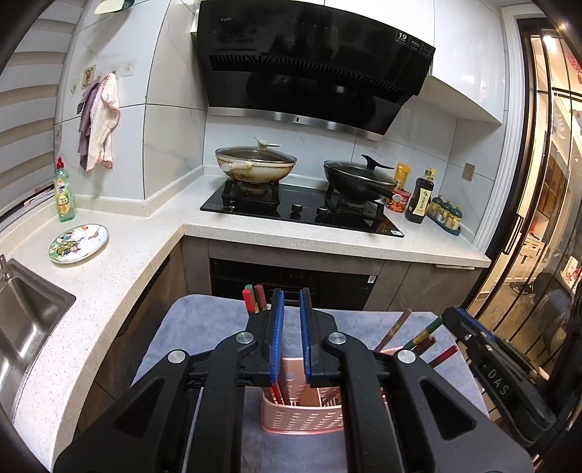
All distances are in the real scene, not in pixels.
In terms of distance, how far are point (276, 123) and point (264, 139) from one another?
99 millimetres

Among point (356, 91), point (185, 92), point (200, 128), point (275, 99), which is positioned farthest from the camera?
point (200, 128)

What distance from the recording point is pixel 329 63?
0.644 metres

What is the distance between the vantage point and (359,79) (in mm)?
733

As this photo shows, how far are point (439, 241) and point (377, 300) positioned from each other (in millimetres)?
397

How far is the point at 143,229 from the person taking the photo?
55.0 cm

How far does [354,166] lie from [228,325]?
0.744m

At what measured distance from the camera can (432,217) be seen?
1.136 meters

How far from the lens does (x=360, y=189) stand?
2.667ft

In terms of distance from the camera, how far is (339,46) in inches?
22.77

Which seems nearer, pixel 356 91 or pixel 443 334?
pixel 443 334

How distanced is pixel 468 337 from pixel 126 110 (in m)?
0.848

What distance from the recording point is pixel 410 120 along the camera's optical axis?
1029 millimetres

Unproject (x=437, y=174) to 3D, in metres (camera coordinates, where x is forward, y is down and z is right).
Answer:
(1.175, -0.394, 0.928)

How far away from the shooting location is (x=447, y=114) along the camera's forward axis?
0.987 metres

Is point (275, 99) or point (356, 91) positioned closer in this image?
point (356, 91)

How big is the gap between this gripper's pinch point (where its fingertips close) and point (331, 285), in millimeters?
675

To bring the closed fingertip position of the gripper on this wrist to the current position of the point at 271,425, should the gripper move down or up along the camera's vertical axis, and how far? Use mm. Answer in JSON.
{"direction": "down", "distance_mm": 222}

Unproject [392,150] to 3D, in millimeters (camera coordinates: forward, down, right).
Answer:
(1113, -485, 569)

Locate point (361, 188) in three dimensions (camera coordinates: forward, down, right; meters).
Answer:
(0.808, -0.181, 0.262)

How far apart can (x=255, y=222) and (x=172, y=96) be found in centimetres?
55.4

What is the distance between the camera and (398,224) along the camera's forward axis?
934 mm

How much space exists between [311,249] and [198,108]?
2.690 ft

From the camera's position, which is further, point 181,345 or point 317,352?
point 181,345

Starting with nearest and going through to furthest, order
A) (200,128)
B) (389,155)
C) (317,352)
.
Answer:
(317,352)
(200,128)
(389,155)

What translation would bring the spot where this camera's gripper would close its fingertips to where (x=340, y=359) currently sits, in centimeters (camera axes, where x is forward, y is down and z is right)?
(-6.1, 0.9, 1.8)

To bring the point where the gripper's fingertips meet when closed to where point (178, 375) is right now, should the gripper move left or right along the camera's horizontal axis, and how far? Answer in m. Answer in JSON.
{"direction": "left", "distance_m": 0.036}
